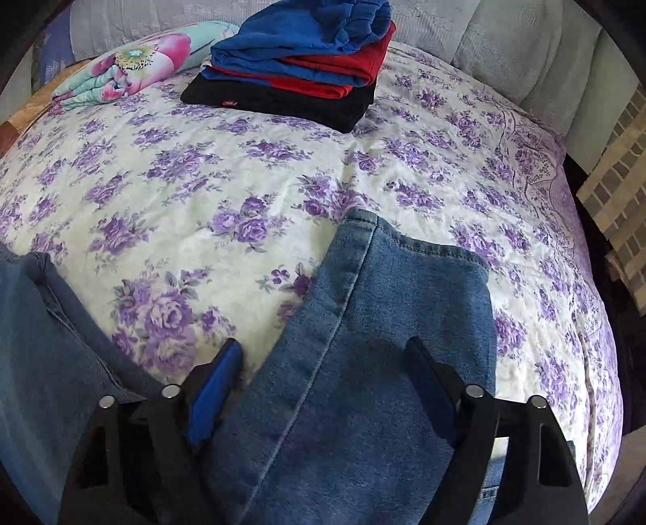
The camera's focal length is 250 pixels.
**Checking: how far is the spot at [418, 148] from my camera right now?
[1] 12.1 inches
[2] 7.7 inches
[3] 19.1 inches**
[1] 12.1 inches

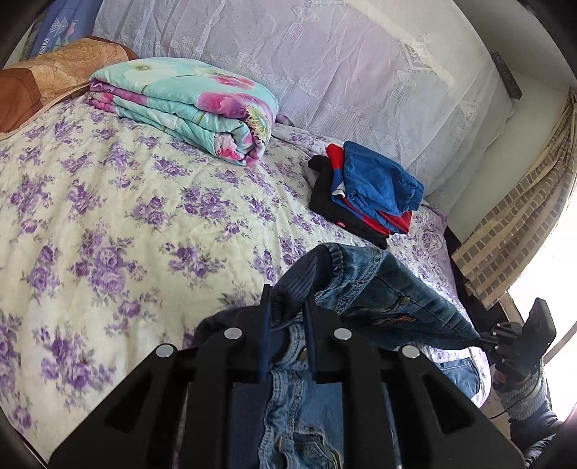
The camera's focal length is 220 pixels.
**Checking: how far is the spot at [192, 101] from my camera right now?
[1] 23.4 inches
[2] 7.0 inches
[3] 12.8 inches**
[3] 12.8 inches

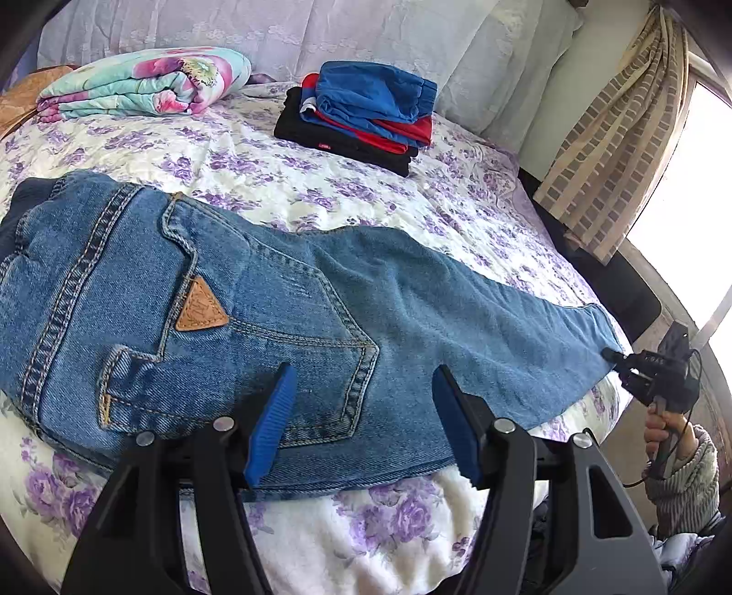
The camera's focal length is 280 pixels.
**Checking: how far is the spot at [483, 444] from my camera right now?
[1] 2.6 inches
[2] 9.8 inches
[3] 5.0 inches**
[1] 2.6 inches

